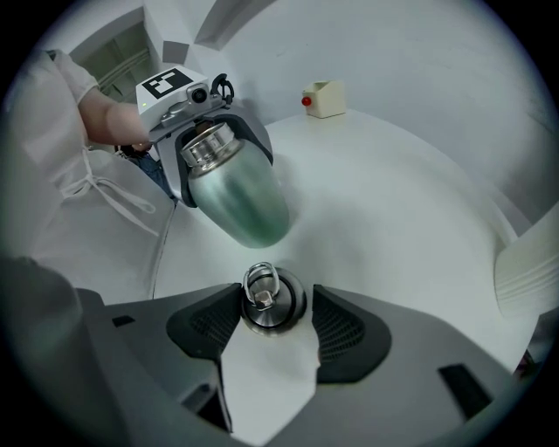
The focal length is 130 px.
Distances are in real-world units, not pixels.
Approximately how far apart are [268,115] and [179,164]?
40.77 inches

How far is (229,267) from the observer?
0.147m

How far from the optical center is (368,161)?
181 millimetres

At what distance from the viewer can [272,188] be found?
0.114 m

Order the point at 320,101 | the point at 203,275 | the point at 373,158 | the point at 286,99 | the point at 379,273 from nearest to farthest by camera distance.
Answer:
the point at 379,273 < the point at 203,275 < the point at 373,158 < the point at 320,101 < the point at 286,99

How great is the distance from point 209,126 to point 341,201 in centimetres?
19.5

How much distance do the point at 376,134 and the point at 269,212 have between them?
1.008ft

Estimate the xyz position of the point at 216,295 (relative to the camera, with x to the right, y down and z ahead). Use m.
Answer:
(-0.037, 0.042, 0.066)

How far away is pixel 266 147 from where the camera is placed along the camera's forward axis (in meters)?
0.121

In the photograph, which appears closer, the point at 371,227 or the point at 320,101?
the point at 371,227

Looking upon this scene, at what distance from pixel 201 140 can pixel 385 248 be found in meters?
0.175

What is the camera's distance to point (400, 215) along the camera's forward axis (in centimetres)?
11.9

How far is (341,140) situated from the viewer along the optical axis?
9.44 inches

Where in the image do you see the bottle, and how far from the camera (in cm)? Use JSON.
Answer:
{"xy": [240, 188], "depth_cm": 9.1}

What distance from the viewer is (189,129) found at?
11.6 centimetres

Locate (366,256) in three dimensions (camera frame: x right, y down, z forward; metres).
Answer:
(0.083, 0.033, 0.111)

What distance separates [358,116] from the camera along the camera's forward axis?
11.80 inches
